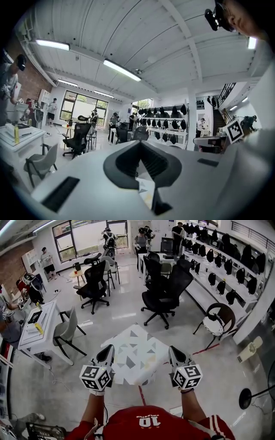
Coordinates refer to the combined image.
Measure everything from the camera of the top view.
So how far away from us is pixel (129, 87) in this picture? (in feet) About 10.4 ft.
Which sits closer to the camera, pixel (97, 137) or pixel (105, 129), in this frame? Pixel (97, 137).
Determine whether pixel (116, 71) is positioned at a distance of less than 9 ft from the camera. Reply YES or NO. YES.
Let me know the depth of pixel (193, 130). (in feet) About 5.3 ft.
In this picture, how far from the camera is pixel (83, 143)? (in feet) About 3.9 ft.
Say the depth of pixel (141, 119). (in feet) About 8.9 ft.
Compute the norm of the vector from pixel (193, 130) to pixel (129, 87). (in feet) About 10.5 ft.
